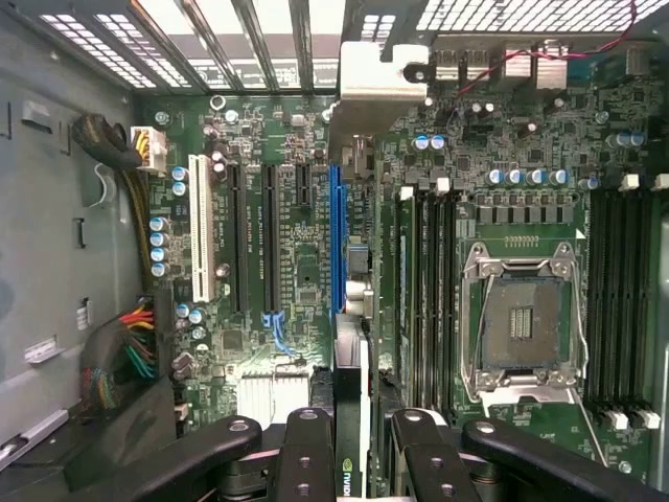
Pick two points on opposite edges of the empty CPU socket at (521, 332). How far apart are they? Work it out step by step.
Physical size ≈ 8.5 cm
Endpoints: (520, 256), (523, 392)
Apparent size = sqrt((523 - 520)^2 + (392 - 256)^2) = 136 px
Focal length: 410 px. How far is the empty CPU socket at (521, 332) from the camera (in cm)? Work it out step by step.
Depth = focal length * physical size / apparent size = 410 * 8.5 / 136 = 25.6 cm
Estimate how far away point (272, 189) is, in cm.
24.7
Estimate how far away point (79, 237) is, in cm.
19.4
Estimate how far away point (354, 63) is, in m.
0.109
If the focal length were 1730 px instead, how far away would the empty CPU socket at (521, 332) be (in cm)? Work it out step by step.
Depth = focal length * physical size / apparent size = 1730 * 8.5 / 136 = 108.1 cm
